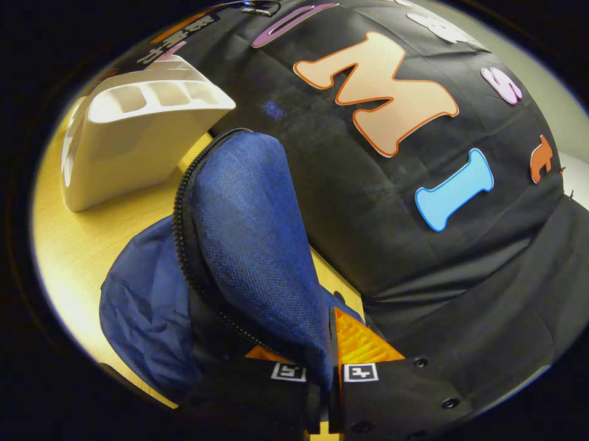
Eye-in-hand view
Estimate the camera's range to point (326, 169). 17.6 inches
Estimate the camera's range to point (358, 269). 21.0 inches
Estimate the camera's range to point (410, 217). 17.2 inches
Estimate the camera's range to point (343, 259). 21.0 inches
